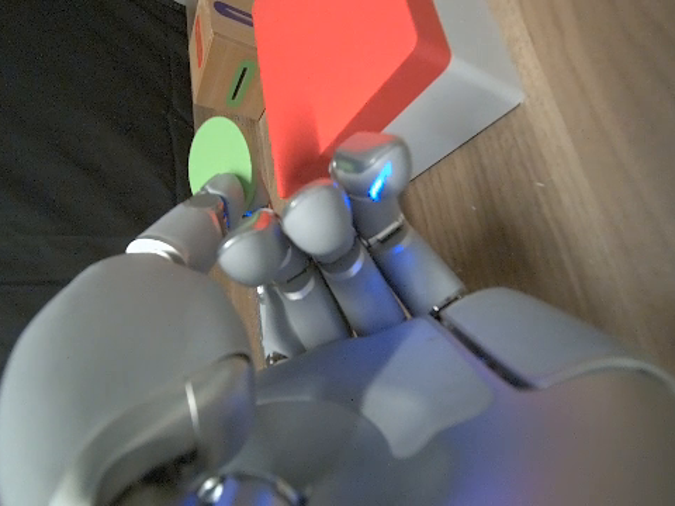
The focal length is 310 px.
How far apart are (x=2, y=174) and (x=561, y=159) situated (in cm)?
80.1

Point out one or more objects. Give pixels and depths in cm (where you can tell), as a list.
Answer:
- coin [221, 159]
- red block [348, 78]: 15.3 cm

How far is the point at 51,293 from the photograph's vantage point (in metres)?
0.494

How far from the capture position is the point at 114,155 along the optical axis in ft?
2.027

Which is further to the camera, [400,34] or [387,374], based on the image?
[400,34]

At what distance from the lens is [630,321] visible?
0.139m

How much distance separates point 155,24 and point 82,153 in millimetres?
397

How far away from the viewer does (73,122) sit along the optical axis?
1.927 feet

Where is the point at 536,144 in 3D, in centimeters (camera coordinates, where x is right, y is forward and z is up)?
(9.2, 16.5, 4.7)

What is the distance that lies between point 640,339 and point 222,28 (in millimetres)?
391

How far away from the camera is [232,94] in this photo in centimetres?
37.2

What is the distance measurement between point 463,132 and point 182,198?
0.654 meters

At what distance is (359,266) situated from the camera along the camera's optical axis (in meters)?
0.089

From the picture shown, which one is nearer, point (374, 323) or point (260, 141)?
point (374, 323)

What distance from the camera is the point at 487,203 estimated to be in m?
0.181

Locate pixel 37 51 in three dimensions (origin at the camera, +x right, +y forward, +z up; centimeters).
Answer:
(-63.5, 58.2, 39.5)

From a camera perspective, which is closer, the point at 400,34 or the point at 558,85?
the point at 400,34

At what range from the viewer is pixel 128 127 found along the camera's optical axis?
2.130 feet
